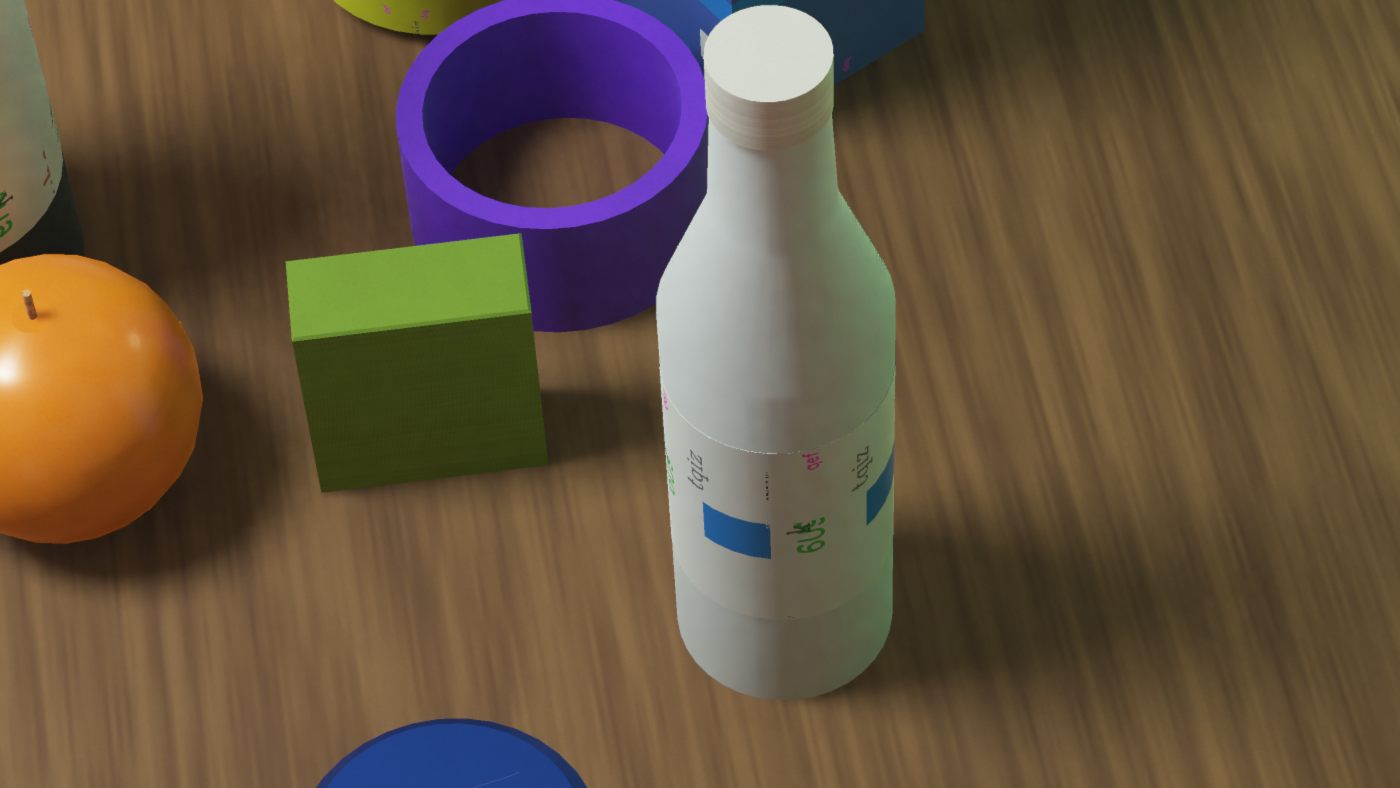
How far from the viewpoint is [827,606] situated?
1.023m

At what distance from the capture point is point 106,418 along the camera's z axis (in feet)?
3.427

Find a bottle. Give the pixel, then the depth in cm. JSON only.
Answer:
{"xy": [778, 382], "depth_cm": 94.3}

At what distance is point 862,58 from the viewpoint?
1.189 meters

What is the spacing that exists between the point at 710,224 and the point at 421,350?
0.497 ft

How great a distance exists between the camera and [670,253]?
1129 millimetres

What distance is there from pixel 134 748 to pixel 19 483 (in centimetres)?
7.9

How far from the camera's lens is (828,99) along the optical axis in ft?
2.929

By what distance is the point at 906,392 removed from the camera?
111.8cm

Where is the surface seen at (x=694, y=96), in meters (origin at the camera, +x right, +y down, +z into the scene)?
(-0.002, -0.087, 1.125)

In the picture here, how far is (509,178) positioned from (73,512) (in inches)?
7.47

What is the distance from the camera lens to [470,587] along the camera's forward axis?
3.549ft

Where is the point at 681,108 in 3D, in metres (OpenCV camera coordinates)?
(-0.005, -0.084, 1.133)

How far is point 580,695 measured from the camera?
3.474 ft

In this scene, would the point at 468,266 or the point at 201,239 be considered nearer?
the point at 468,266

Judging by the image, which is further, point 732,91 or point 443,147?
point 443,147

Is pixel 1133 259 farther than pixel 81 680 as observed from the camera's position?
Yes

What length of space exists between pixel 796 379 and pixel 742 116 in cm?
8.4
